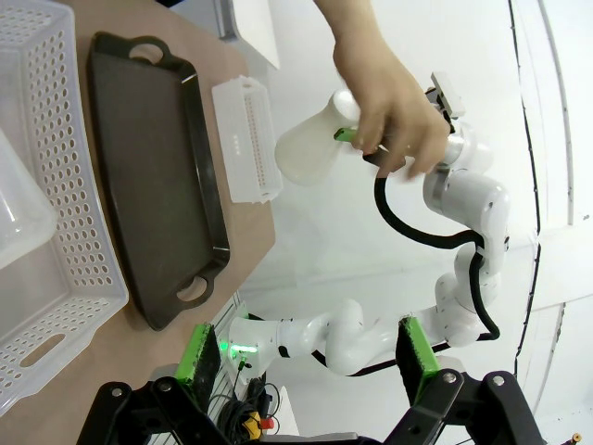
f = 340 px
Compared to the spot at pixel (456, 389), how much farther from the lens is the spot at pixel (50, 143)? 0.162 metres
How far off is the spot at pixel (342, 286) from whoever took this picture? 1.803 metres
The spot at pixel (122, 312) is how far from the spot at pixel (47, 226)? 0.196 metres
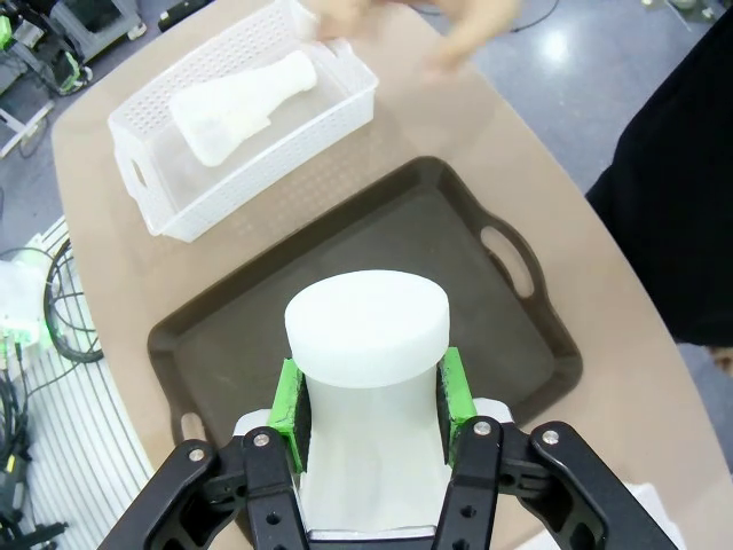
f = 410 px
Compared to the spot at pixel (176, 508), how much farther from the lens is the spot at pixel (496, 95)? 0.381 metres
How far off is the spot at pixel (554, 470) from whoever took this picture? 0.087 metres
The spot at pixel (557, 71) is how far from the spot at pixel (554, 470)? 1.770 metres
